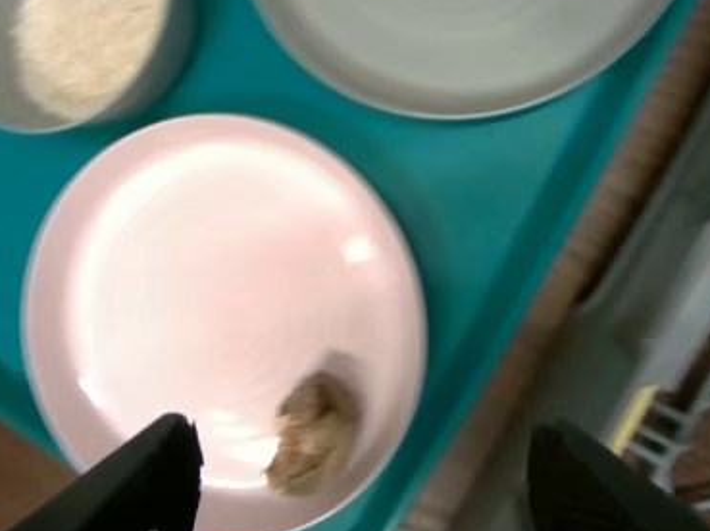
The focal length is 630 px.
- The teal tray @ (485, 183) is fixed in place; which horizontal direction should the round pale pinkish-white plate @ (224, 279) be shifted to reach it?
- right
- In the image, going from the teal tray @ (485, 183) to the round pale pinkish-white plate @ (224, 279), is the direction up or down?
- down
- Does a 30 cm forward stroke of the gripper carry the fingertips past the round pale pinkish-white plate @ (224, 279)?
- yes
